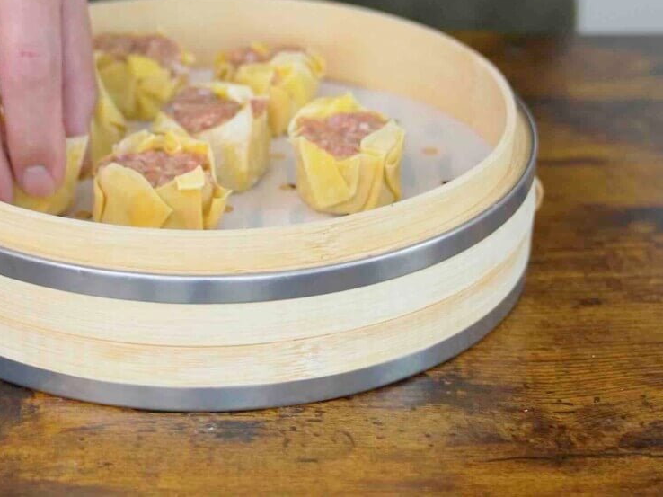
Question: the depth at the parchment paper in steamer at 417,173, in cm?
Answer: 74.1cm

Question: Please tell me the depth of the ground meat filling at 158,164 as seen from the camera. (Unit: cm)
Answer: 69.5cm

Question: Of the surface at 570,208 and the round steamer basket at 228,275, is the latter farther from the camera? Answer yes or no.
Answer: No

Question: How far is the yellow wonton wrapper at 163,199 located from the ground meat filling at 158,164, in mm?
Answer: 26mm

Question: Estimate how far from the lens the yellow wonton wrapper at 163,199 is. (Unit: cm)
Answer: 67.2cm

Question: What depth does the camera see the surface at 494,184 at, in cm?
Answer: 65.4cm

